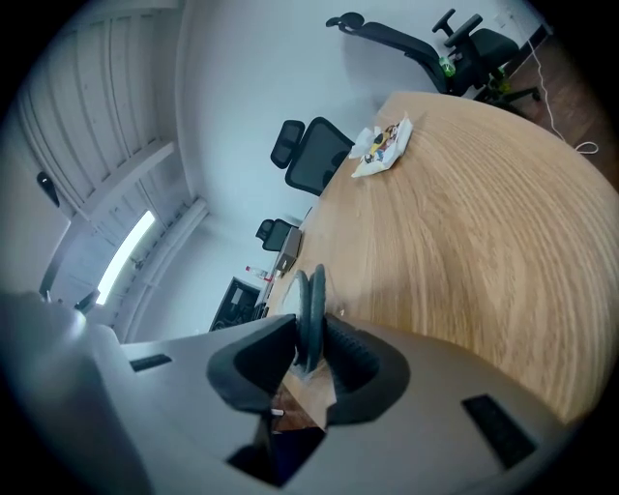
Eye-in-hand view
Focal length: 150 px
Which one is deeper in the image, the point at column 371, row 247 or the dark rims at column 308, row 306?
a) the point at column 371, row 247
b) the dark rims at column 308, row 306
a
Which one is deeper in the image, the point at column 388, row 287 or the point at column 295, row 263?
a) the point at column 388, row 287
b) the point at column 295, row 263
b
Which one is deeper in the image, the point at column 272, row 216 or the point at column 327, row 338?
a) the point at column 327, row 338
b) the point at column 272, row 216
b
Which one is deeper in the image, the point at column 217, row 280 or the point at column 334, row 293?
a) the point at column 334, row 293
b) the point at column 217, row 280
b
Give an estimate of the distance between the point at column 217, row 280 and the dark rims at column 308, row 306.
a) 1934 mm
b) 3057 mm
b
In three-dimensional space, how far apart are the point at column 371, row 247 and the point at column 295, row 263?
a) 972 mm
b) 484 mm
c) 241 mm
b
